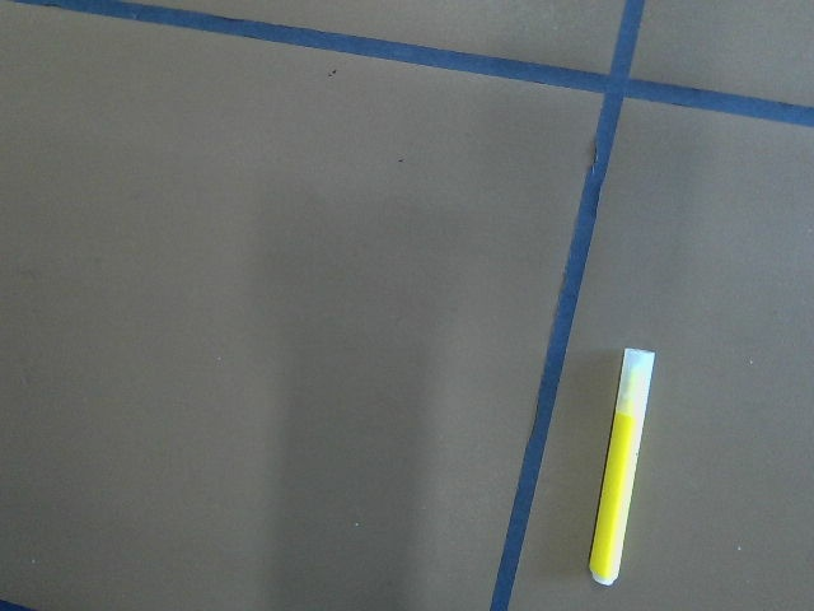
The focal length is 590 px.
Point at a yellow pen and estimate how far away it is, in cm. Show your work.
Pixel: (637, 363)
Edge pixels: (601, 583), (640, 350)
Size in the image = √((640 - 601)² + (583 - 350)²) = 236 px
True size ≈ 13.3 cm
Depth = focal length × true size / size in the image = 590 × 13.3 / 236 = 33.2 cm
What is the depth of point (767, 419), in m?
0.323
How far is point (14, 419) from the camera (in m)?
0.384
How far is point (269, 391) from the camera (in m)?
0.360
